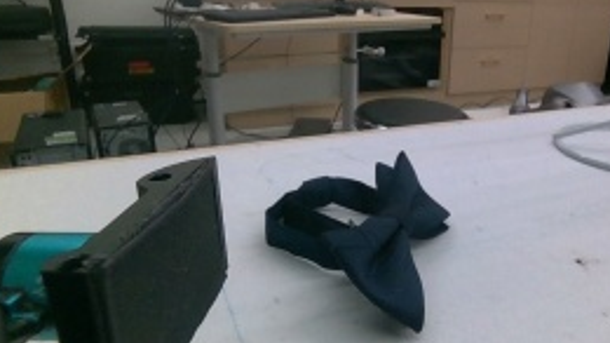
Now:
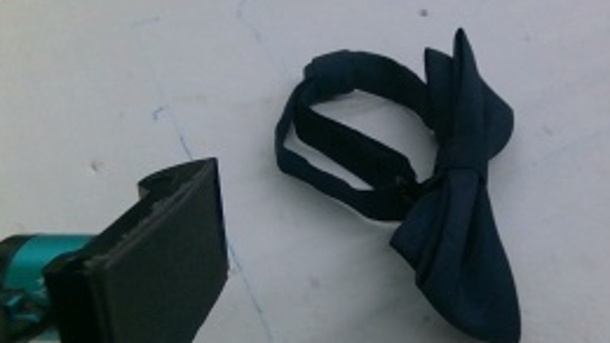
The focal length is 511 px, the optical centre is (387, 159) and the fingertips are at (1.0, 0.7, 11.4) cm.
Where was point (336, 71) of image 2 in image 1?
[318, 189]
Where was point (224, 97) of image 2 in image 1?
[237, 208]
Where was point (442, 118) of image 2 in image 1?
[381, 199]
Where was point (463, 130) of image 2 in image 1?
[394, 201]
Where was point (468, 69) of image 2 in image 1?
[403, 172]
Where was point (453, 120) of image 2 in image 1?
[389, 197]
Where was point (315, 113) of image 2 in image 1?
[296, 206]
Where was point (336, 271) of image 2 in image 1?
[295, 295]
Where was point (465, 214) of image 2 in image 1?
[383, 236]
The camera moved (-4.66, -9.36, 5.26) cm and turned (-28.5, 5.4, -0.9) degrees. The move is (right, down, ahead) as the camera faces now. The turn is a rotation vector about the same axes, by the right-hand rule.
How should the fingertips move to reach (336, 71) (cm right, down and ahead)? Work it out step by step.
In image 1: (318, 189)
Lens distortion: small
With the camera's turn undone = (318, 189) rotated by (28.5, -5.4, 0.9) degrees = (259, -85)
Parallax in y = -85 - 71 = -156 px
Pixels from centre = -85 - 159 = -244 px
Depth = (focal length * move down - pixels from centre * move ahead) / parallax = (511 * (-9.36) - (-244) * 5.26) / (-156) = (-4782.96 - (-1283.44)) / (-156) = -3499.52 / (-156) = 22.4 cm
Right of the camera = (x - centre x) * depth / focal length = (336 - 387) * 22.4 / 511 = -2.2 cm
Down from the camera = (y - centre y) * depth / focal length = (71 - 159) * 22.4 / 511 = -3.9 cm
From the fingertips = (right, down, depth) - fingertips = (-2.2, -3.9, 22.4) - (1.0, 0.7, 11.4) = (-3.2, -4.6, 11.0) cm
If I closed now, would that point be between the fingertips? no
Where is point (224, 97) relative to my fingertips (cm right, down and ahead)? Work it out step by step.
In image 1: (237, 208)
Lens distortion: small
With the camera's turn undone = (237, 208) rotated by (28.5, -5.4, 0.9) degrees = (168, -65)
Parallax in y = -65 - 97 = -162 px
Pixels from centre = -65 - 159 = -224 px
Depth = (focal length * move down - pixels from centre * move ahead) / parallax = (511 * (-9.36) - (-224) * 5.26) / (-162) = (-4782.96 - (-1178.24)) / (-162) = -3604.72 / (-162) = 22.3 cm
Right of the camera = (x - centre x) * depth / focal length = (224 - 387) * 22.3 / 511 = -7.1 cm
Down from the camera = (y - centre y) * depth / focal length = (97 - 159) * 22.3 / 511 = -2.7 cm
From the fingertips = (right, down, depth) - fingertips = (-7.1, -2.7, 22.3) - (1.0, 0.7, 11.4) = (-8.1, -3.4, 10.9) cm
If I closed now, would that point be between the fingertips? no
